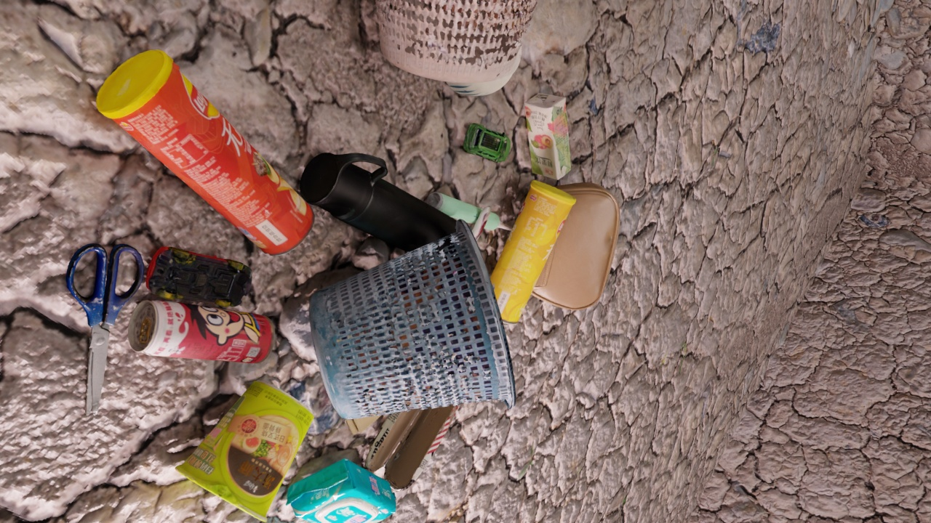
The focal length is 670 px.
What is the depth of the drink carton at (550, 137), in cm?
101.1
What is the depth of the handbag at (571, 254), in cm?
108.2
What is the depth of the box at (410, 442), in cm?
95.1
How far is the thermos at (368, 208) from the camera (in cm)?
79.8
